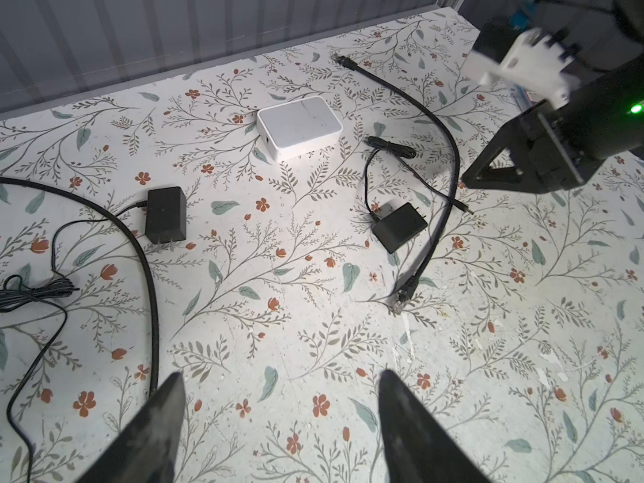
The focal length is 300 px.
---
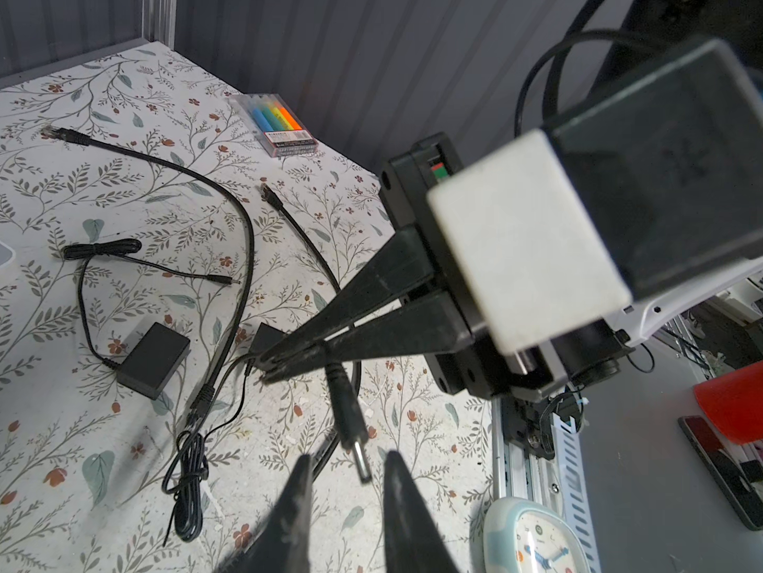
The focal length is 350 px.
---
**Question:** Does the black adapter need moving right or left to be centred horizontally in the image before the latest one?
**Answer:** right

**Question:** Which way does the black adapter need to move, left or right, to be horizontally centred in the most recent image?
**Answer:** right

